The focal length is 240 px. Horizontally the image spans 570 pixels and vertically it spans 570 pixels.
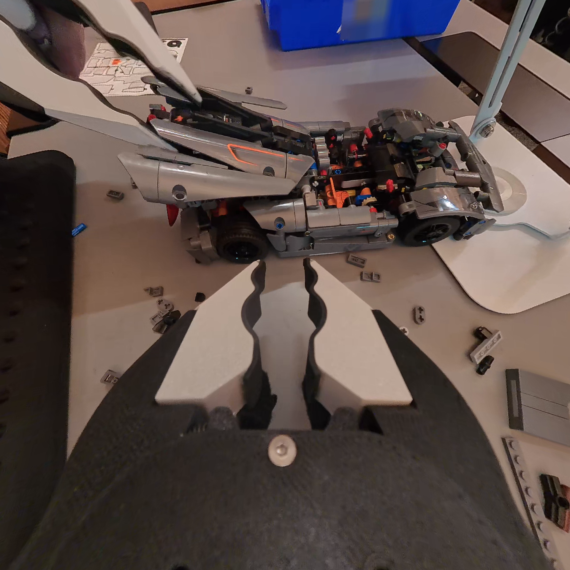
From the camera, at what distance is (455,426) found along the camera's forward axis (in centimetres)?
5.8

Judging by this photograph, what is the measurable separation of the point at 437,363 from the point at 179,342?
7.39 inches

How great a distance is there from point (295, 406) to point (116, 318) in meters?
0.165

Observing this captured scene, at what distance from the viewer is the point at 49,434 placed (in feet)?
0.526

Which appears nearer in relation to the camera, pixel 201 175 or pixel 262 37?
pixel 201 175

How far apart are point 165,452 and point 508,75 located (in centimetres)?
35.6

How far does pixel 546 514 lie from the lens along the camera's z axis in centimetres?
14.3

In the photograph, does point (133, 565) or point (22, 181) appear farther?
point (22, 181)

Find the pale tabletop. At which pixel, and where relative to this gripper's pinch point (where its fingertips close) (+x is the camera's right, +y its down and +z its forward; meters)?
[385, 80], offset (0.142, -0.275, 0.187)

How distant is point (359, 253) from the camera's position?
225 millimetres

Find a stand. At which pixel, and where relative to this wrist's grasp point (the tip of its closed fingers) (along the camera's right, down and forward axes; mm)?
(508, 271), offset (195, 3, 56)

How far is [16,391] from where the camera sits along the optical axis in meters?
0.163

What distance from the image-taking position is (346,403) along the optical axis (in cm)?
6.6

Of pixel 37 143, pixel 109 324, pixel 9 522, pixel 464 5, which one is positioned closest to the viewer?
pixel 9 522

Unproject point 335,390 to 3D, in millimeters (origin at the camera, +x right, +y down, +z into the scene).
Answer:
(14, 30, 68)

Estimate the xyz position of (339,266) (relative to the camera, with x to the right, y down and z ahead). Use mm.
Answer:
(50, -17, 220)

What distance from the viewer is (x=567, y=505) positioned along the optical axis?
140mm

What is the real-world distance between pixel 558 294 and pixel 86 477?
1.011 feet

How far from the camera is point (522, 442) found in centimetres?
16.0
